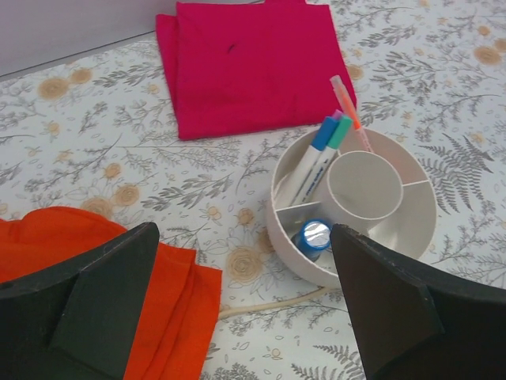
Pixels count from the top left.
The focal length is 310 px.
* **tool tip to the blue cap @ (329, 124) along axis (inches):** 5.5
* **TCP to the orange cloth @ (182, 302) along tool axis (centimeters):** 2.4
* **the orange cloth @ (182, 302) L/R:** left
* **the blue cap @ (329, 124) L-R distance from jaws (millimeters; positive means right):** +74
